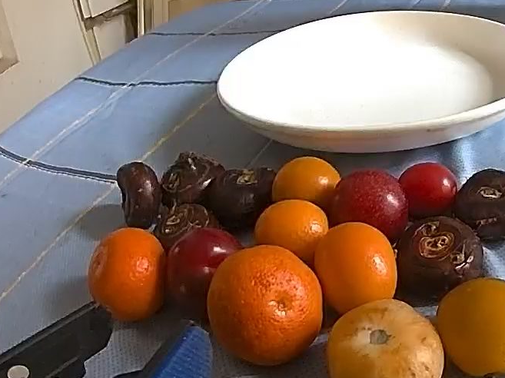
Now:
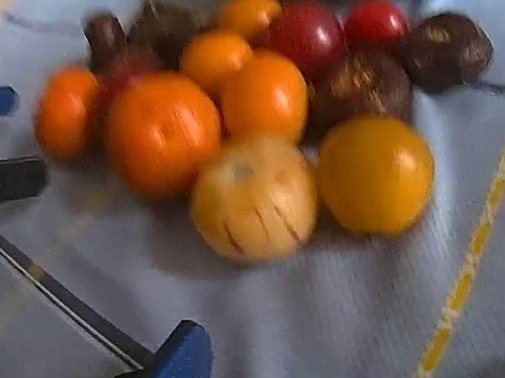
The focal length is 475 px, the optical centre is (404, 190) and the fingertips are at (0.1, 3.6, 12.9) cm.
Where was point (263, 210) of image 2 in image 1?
[415, 369]
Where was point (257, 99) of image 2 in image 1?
[356, 266]
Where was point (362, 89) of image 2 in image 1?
[445, 250]
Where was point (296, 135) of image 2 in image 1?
[392, 294]
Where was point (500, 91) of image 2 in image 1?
out of view
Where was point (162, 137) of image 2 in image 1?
[280, 307]
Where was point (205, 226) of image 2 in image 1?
out of view
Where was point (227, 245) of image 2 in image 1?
out of view
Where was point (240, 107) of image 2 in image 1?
[343, 275]
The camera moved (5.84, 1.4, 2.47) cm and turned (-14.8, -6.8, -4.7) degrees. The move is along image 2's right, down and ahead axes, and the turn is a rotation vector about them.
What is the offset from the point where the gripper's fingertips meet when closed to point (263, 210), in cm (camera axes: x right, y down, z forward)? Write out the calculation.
Same point in image 1: (415, 369)
Lens distortion: small
Without the rotation = (415, 369) rotated by (14.8, 6.8, 4.7) degrees = (461, 242)
Parallax in x = 461 − 263 = 198 px
Pixels from centre = 461 − 404 = 57 px
Depth = (focal length × move right − pixels from centre × move ahead) ÷ parallax = (475 × 5.84 − 57 × 2.47) ÷ 198 = (2774 − 140.79) ÷ 198 = 2633.21 ÷ 198 = 13.3 cm
Right of the camera ≈ -4.1 cm
Down from the camera ≈ 0.6 cm
Offset = (right, down, depth) − fingertips = (-4.1, 0.6, 13.3) − (0.1, 3.6, 12.9) = (-4.2, -3.0, 0.4) cm
Between the fingers? no
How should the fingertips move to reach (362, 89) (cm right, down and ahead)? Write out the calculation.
Same point in image 1: (445, 250)
Lens distortion: small
Without the rotation = (445, 250) rotated by (14.8, 6.8, 4.7) degrees = (503, 132)
Parallax in x = 503 − 362 = 141 px
Pixels from centre = 503 − 404 = 99 px
Depth = (focal length × move right − pixels from centre × move ahead) ÷ parallax = (475 × 5.84 − 99 × 2.47) ÷ 141 = (2774 − 244.53) ÷ 141 = 2529.47 ÷ 141 = 17.9 cm
Right of the camera = (x − centre x) × depth ÷ focal length = (362 − 404) × 17.9 ÷ 475 = -1.6 cm
Down from the camera = (y − centre y) × depth ÷ focal length = (89 − 190) × 17.9 ÷ 475 = -3.8 cm
Offset = (right, down, depth) − fingertips = (-1.6, -3.8, 17.9) − (0.1, 3.6, 12.9) = (-1.7, -7.4, 5.0) cm
Between the fingers? no
